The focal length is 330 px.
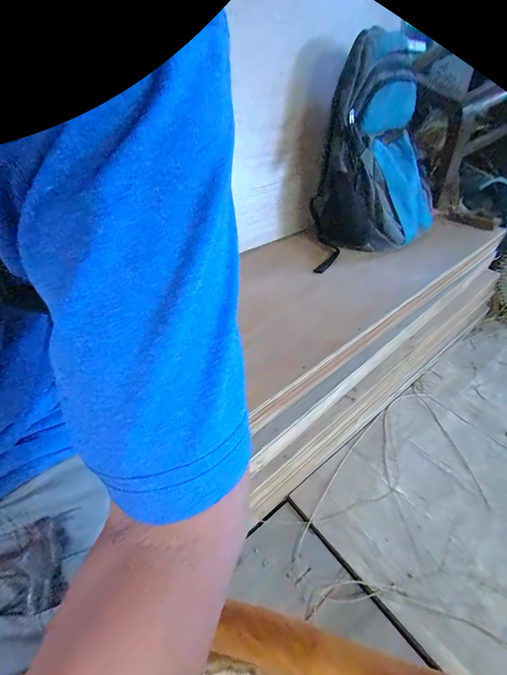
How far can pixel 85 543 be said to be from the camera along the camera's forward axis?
245mm

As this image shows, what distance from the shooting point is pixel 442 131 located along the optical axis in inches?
54.14

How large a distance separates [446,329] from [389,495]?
48.0 centimetres

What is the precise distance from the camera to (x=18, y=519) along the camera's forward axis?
0.237m

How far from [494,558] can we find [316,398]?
40.9 centimetres

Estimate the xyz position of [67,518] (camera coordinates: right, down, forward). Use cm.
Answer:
(-14.0, 13.6, 24.8)

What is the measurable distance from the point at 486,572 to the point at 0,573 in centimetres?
70.7

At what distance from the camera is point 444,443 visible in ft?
2.556

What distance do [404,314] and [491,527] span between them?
45.0cm

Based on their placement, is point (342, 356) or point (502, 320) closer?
point (342, 356)

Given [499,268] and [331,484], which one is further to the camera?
[499,268]

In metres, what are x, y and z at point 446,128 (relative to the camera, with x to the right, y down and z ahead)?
(0.783, -0.848, 1.338)

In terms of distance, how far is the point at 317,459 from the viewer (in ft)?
2.175

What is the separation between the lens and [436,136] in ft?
4.714

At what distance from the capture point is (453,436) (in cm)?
79.1

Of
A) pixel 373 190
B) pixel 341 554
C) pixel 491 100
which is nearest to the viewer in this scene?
pixel 341 554

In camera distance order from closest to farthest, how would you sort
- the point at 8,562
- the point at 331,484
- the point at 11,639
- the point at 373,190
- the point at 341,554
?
the point at 11,639, the point at 8,562, the point at 341,554, the point at 331,484, the point at 373,190

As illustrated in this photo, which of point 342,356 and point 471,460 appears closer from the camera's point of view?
point 342,356

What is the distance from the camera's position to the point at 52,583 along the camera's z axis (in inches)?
8.76

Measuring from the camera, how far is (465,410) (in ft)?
2.828

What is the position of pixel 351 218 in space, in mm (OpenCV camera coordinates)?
(251, -305, 846)

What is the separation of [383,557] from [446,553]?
0.114m

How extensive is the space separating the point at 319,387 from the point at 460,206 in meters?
0.986
